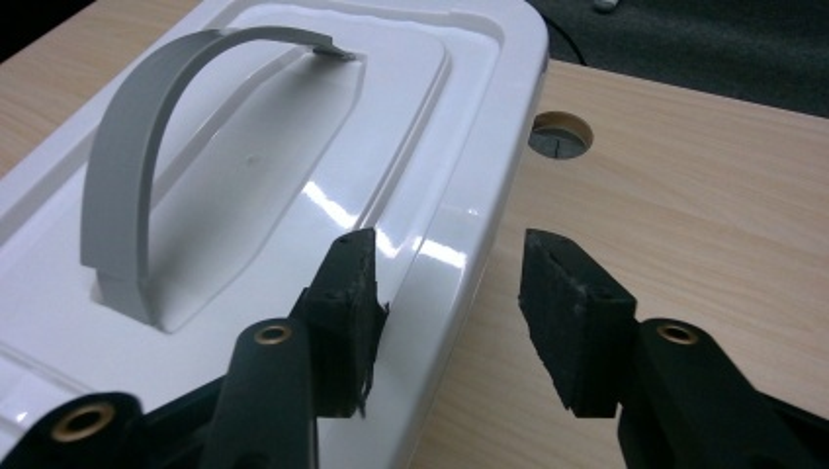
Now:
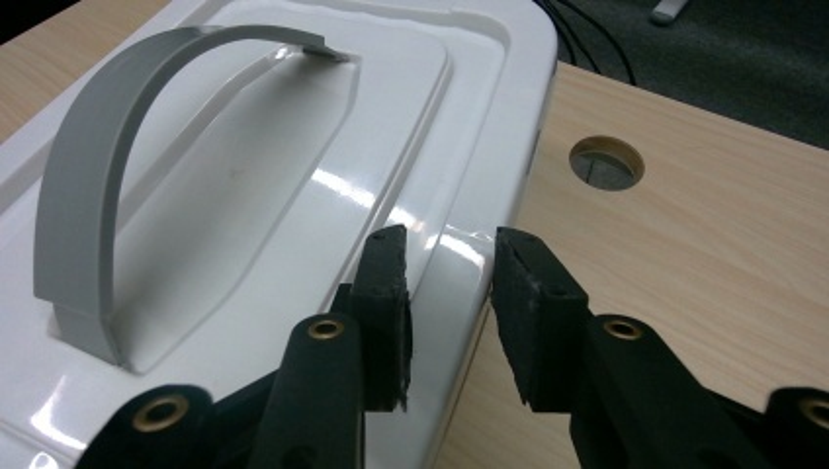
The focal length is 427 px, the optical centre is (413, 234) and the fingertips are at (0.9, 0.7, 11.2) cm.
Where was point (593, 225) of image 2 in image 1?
[553, 192]
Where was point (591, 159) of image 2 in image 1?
[545, 134]
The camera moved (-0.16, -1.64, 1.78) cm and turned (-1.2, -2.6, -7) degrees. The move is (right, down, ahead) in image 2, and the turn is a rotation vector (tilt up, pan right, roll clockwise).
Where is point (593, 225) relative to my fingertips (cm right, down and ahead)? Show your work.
In image 1: (553, 192)
Lens distortion: small
Without the rotation = (553, 192) rotated by (1.2, 2.6, 7) degrees = (580, 201)
Disparity in y = 201 - 225 = -24 px
Pixels from centre = 201 - 234 = -33 px
Depth = (focal length * move down - pixels from centre * move ahead) / disparity = (427 * (-1.64) - (-33) * 1.78) / (-24) = (-700.28 - (-58.74)) / (-24) = -641.54 / (-24) = 26.7 cm
Right of the camera = (x - centre x) * depth / focal length = (593 - 413) * 26.7 / 427 = 11.3 cm
Down from the camera = (y - centre y) * depth / focal length = (225 - 234) * 26.7 / 427 = -0.6 cm
Offset = (right, down, depth) - fingertips = (11.3, -0.6, 26.7) - (0.9, 0.7, 11.2) = (10.4, -1.3, 15.5) cm
Between the fingers? no
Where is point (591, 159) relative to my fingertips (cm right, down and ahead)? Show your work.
In image 1: (545, 134)
Lens distortion: small
Without the rotation = (545, 134) rotated by (1.2, 2.6, 7) degrees = (579, 141)
Disparity in y = 141 - 159 = -18 px
Pixels from centre = 141 - 234 = -93 px
Depth = (focal length * move down - pixels from centre * move ahead) / disparity = (427 * (-1.64) - (-93) * 1.78) / (-18) = (-700.28 - (-165.54)) / (-18) = -534.74 / (-18) = 29.7 cm
Right of the camera = (x - centre x) * depth / focal length = (591 - 413) * 29.7 / 427 = 12.4 cm
Down from the camera = (y - centre y) * depth / focal length = (159 - 234) * 29.7 / 427 = -5.2 cm
Offset = (right, down, depth) - fingertips = (12.4, -5.2, 29.7) - (0.9, 0.7, 11.2) = (11.5, -5.9, 18.5) cm
Between the fingers? no
